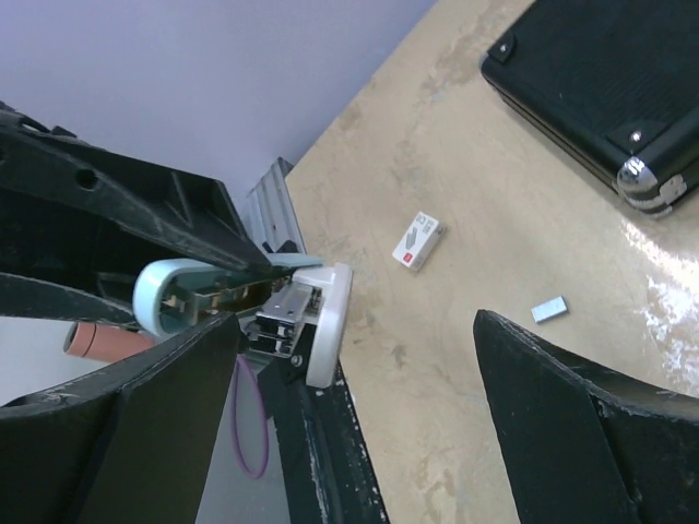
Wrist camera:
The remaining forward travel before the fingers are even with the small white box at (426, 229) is 215 mm.
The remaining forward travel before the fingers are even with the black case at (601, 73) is 207 mm.
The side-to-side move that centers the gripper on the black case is 168 mm to the right.
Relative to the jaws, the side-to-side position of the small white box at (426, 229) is 67 mm to the right.
